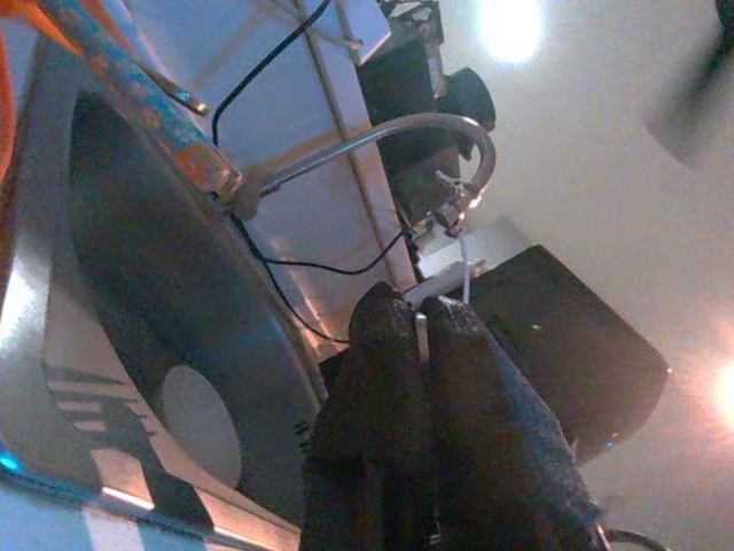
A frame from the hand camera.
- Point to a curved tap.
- [421, 121]
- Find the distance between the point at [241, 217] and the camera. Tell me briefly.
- About 51.9 cm.
